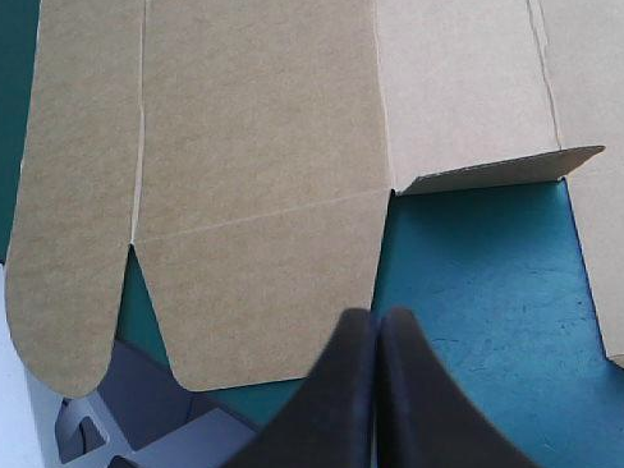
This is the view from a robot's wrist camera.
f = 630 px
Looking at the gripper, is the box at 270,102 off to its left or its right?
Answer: left
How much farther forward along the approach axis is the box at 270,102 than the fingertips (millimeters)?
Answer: 313
